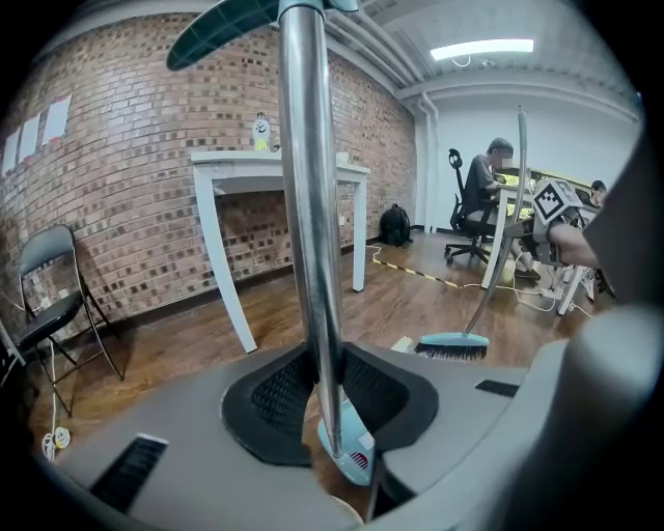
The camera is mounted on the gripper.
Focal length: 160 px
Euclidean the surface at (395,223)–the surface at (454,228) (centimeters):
73
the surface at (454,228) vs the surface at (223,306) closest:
surface at (223,306)
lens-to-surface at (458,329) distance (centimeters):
62
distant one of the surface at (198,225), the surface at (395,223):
surface at (395,223)
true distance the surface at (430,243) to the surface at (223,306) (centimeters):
258
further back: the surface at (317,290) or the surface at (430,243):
surface at (430,243)
